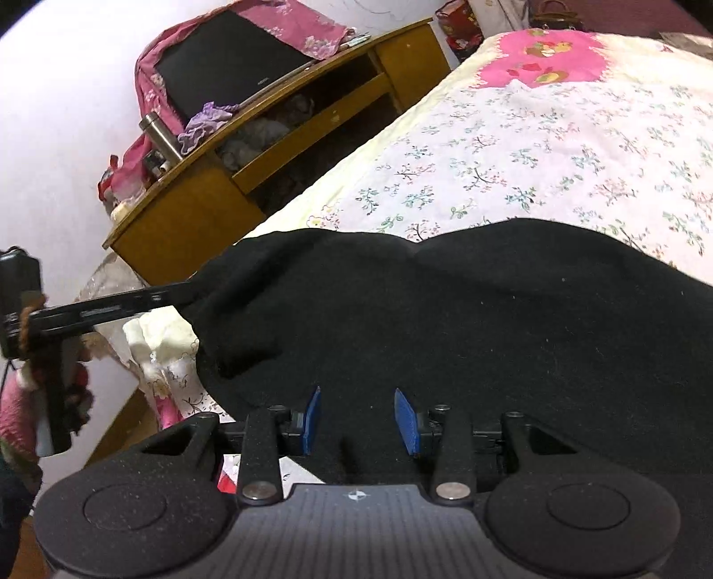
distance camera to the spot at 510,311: 20.0 centimeters
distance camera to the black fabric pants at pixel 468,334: 20.6 centimeters
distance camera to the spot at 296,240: 30.2 centimeters
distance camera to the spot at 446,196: 35.7 centimeters
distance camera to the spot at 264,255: 29.8 centimeters
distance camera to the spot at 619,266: 17.4 centimeters
